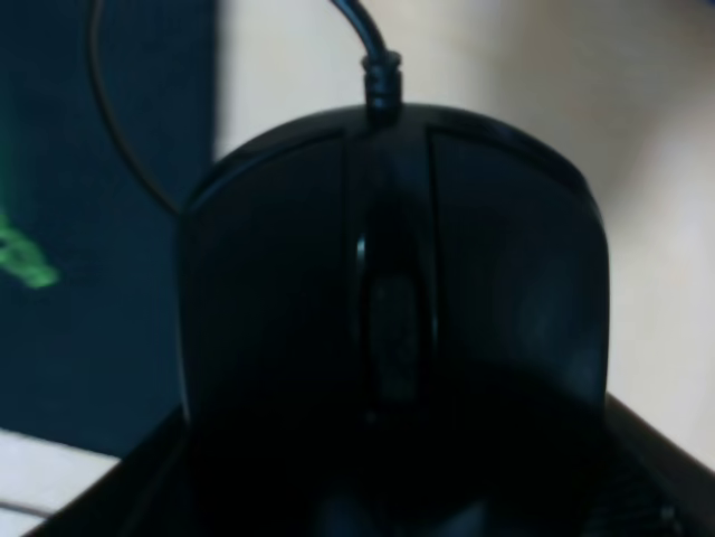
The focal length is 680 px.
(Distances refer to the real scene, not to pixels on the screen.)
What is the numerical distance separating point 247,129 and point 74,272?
8.7 centimetres

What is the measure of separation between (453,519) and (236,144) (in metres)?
0.159

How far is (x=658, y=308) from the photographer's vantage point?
0.750ft

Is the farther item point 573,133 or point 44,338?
point 44,338

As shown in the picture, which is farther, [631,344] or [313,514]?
[631,344]

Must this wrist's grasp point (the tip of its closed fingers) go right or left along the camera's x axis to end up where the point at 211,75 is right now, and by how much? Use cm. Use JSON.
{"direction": "left", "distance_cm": 4.9}

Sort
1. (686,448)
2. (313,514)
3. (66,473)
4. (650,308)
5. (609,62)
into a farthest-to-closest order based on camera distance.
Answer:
(66,473)
(686,448)
(650,308)
(609,62)
(313,514)

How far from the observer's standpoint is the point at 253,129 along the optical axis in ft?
0.697

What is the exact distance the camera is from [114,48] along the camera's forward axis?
20.5 cm

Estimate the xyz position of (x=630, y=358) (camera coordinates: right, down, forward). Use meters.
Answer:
(0.094, 0.030, 0.239)

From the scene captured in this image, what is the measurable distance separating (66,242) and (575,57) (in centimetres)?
17.8

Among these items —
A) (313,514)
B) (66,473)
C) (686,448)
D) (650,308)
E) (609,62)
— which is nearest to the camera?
(313,514)

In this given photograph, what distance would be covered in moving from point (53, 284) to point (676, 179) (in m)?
0.214

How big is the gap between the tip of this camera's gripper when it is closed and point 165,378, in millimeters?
163

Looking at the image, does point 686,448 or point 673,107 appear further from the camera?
point 686,448

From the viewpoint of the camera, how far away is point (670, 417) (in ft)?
0.817

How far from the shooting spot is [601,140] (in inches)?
8.00

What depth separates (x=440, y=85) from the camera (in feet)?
0.659

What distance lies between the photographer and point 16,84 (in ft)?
0.701

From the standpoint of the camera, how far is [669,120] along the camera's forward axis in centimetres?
19.8

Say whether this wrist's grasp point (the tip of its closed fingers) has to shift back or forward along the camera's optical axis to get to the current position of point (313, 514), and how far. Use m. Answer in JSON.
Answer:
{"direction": "back", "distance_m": 0.042}

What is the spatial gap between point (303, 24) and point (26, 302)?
0.148m

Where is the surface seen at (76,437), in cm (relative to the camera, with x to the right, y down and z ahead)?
(-12.0, 6.9, 28.6)

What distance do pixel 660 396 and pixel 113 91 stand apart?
0.212 meters

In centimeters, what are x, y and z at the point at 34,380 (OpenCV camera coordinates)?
(-13.1, 4.3, 27.2)

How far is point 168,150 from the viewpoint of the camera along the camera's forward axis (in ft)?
0.719

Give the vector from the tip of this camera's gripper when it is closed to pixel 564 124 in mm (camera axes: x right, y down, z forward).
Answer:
(56, -74, 78)
